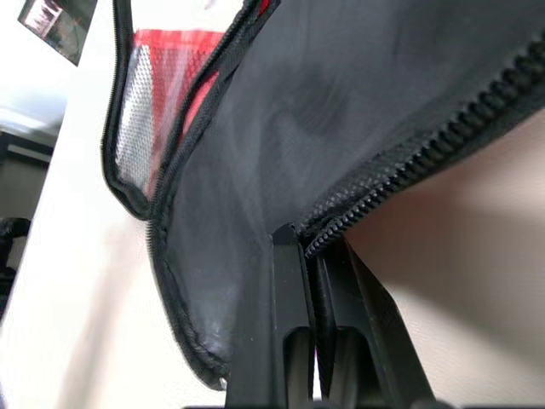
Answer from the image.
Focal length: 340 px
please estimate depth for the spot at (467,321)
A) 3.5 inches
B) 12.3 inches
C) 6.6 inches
A

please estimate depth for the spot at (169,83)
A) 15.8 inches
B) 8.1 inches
B

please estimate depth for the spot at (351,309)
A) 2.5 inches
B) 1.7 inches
A

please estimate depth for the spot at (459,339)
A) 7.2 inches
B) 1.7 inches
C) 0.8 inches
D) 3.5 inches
D

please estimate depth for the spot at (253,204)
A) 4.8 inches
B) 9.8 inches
A

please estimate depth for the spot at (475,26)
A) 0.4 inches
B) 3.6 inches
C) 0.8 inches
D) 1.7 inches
B

